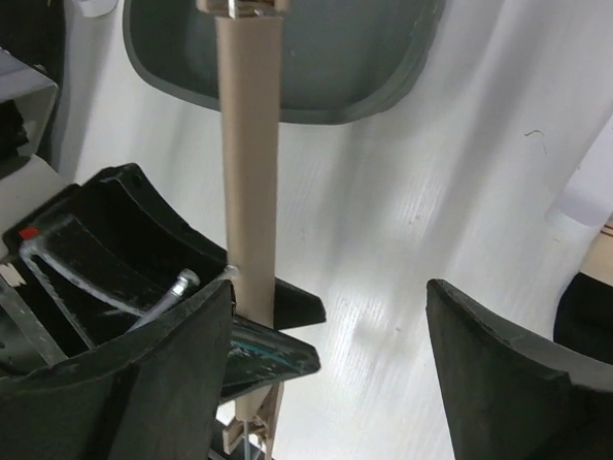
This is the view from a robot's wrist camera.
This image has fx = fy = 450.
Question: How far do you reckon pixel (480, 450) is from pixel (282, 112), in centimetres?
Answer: 23.8 centimetres

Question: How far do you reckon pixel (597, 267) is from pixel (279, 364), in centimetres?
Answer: 19.3 centimetres

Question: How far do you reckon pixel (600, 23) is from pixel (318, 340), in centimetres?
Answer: 28.2 centimetres

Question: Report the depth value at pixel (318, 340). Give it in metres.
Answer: 0.349 metres

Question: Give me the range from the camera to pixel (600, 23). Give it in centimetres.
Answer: 25.3 centimetres

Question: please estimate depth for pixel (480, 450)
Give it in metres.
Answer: 0.093 metres

